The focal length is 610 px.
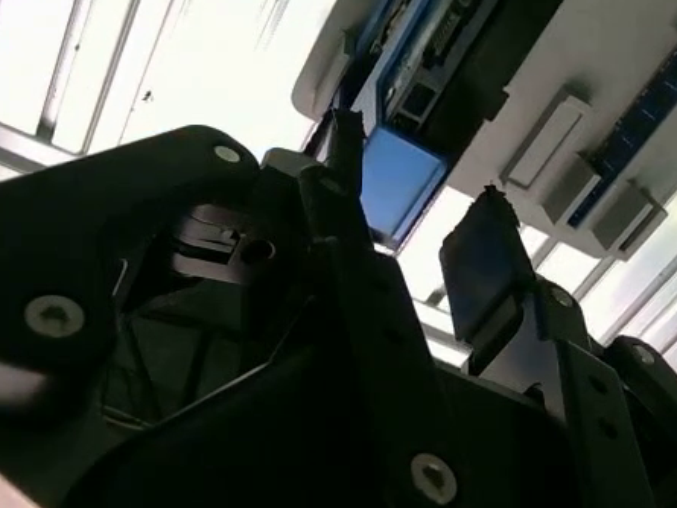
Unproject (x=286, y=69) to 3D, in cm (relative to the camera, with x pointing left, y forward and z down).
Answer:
(2.5, 29.6, -9.2)

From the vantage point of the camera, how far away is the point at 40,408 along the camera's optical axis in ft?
0.21

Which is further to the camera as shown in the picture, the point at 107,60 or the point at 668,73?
the point at 107,60

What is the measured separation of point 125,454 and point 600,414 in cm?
6.3

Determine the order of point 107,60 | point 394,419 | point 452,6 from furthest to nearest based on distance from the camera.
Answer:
point 107,60 → point 452,6 → point 394,419

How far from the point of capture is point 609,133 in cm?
30.1

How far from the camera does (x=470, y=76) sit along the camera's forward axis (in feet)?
0.47

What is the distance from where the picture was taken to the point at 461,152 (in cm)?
15.3

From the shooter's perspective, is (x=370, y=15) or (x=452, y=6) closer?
(x=452, y=6)

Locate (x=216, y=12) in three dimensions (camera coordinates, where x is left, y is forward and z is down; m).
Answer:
(0.057, 0.282, -0.114)

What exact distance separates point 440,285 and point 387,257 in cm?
27.8

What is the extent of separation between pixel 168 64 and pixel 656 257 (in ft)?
0.97

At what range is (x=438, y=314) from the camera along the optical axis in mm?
378

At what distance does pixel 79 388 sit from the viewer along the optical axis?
64mm

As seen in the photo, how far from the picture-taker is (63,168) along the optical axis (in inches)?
3.37

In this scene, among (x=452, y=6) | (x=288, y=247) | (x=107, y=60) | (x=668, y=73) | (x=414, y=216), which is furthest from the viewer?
(x=107, y=60)

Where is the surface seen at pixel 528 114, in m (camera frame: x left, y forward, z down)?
(-0.096, 0.296, -0.070)

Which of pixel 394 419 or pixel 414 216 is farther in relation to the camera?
pixel 414 216

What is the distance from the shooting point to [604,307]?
375mm

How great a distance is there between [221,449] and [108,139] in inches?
11.21

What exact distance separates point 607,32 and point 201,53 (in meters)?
0.20

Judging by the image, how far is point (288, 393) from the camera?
7.7 cm

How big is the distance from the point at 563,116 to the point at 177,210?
0.805 ft
